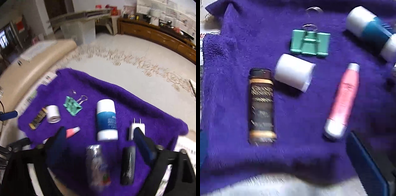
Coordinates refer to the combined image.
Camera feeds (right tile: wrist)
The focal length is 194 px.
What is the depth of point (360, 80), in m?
0.203
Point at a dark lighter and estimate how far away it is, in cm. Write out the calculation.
Position in the image: (262, 106)
Endpoints: (249, 106), (273, 106)
Apparent span = 273 - 249 = 24 px
Real span ~ 2.2 cm
Distance = focal length * real span / apparent span = 194 * 2.2 / 24 = 17.8 cm
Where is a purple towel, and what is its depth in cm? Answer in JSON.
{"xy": [266, 12], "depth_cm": 25.0}
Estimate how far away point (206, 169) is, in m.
0.133
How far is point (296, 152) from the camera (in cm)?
13.2
